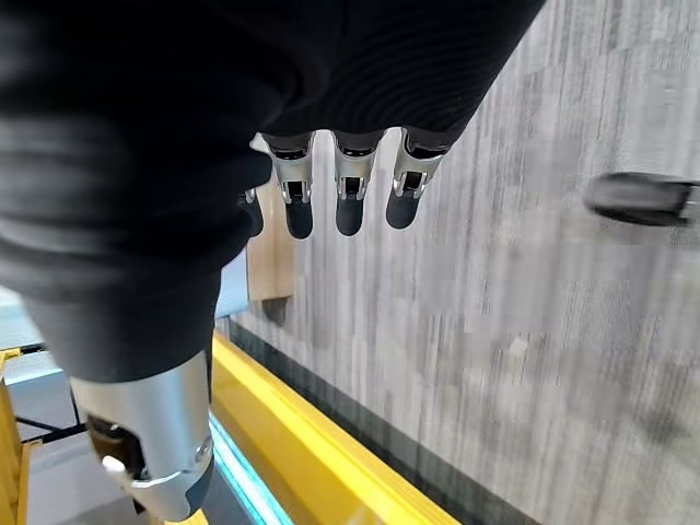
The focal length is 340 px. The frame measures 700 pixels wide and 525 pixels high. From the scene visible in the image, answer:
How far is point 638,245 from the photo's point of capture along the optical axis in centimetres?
43.4

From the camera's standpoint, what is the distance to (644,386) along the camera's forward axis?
452mm

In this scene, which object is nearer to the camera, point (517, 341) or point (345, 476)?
point (517, 341)

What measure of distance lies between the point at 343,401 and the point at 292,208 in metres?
0.949

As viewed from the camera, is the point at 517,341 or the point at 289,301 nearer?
the point at 517,341

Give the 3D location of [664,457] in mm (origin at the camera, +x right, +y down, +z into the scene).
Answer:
(433, 234, 445)

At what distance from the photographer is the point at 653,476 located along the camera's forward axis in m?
0.457

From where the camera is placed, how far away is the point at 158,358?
6.3 cm

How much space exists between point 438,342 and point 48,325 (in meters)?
0.716

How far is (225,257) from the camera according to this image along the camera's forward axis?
62 millimetres

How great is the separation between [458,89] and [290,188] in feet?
0.321

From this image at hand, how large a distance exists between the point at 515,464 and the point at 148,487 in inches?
27.72

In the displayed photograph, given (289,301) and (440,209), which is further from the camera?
(289,301)

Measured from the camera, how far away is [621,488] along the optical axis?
0.487 metres

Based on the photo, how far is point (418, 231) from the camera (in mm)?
706

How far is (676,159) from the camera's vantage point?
1.286 ft

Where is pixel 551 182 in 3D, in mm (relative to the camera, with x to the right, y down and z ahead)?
(314, -139, 498)

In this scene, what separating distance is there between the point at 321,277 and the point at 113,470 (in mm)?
950

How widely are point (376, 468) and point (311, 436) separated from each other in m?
0.200

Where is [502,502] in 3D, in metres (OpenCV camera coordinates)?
(0.315, 0.416, 0.644)

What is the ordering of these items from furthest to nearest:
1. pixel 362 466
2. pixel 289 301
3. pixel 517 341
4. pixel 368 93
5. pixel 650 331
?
pixel 289 301
pixel 362 466
pixel 517 341
pixel 650 331
pixel 368 93

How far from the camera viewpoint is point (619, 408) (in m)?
0.478

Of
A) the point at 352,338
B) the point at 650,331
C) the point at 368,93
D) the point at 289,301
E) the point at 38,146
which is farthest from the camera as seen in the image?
the point at 289,301
